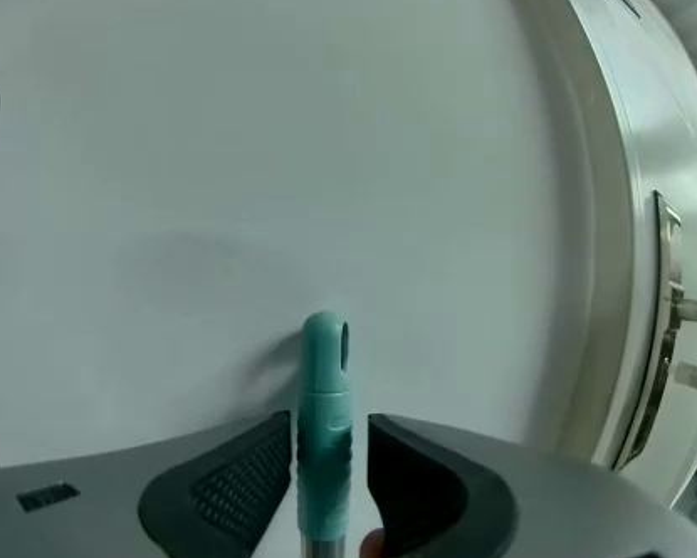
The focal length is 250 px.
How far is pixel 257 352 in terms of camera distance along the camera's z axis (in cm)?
10.6

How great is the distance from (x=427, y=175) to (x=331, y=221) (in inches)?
2.16

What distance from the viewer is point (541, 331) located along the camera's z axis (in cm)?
13.9

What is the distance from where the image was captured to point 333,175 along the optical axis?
11.3 centimetres

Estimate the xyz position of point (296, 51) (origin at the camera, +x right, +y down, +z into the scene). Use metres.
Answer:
(-0.026, -0.123, 0.109)

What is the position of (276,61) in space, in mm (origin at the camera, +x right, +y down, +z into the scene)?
(-36, -115, 107)

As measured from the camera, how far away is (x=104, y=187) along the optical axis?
0.298 feet

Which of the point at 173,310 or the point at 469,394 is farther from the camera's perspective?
the point at 469,394

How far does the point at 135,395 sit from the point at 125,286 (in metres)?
0.054

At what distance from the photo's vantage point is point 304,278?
11.1 centimetres

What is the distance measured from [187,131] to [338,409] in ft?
0.473

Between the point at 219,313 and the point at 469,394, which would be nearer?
the point at 219,313

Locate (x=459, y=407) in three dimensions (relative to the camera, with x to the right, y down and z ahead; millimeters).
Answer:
(62, 70, 127)

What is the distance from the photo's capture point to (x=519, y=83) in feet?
0.454

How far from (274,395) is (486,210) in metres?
0.143

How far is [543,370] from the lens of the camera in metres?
0.140

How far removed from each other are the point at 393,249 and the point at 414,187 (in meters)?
0.033

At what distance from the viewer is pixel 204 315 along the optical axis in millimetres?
102

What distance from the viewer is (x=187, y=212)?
100mm

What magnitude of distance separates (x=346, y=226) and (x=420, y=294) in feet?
0.158
